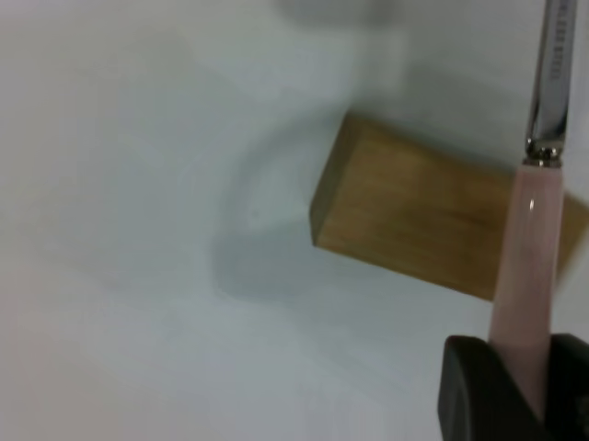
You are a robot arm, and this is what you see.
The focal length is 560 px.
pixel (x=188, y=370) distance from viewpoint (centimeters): 19.4
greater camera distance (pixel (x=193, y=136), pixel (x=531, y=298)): pixel (x=193, y=136)
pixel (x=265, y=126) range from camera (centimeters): 16.3
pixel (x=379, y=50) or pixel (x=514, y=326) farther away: pixel (x=379, y=50)
